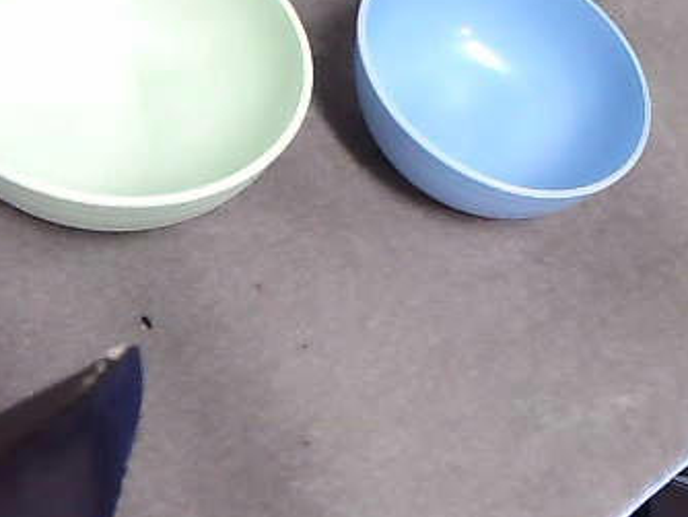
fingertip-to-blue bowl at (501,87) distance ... 13 inches.
